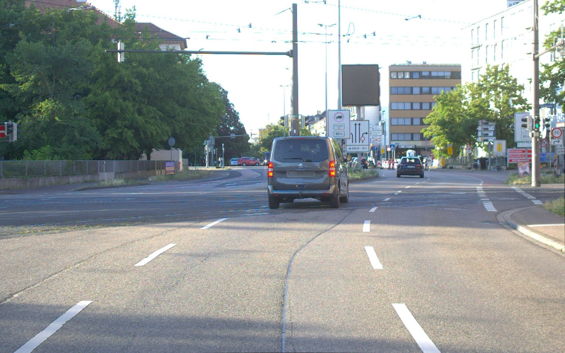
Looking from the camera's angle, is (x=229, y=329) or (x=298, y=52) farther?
(x=298, y=52)

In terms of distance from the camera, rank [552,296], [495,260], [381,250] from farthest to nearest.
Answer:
1. [381,250]
2. [495,260]
3. [552,296]

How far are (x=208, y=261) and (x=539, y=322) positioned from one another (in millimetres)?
5477

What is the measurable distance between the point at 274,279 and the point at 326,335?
3.50m

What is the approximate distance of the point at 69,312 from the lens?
9.16 metres

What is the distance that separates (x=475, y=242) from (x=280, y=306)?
300 inches

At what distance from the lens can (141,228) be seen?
18.4m

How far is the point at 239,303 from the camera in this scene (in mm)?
9834

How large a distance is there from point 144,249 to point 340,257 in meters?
2.97

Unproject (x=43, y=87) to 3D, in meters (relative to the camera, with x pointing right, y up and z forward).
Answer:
(-14.02, 5.01, 59.78)

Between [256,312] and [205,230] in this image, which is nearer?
[256,312]

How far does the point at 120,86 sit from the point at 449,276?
6110 centimetres

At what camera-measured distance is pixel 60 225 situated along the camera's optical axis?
19.3 m

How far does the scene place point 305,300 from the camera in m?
9.99

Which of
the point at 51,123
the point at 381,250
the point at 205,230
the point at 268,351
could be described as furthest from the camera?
the point at 51,123

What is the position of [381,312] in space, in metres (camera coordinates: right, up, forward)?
(0.93, -1.27, 9.27)

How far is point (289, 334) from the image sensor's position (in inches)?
326

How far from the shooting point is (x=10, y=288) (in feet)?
35.2

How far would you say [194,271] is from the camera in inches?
479

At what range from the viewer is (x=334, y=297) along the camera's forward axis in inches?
404

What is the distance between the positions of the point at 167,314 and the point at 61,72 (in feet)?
213

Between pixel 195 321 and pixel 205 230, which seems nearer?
pixel 195 321

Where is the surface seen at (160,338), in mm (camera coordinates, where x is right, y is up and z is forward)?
(-955, -1303, 8005)
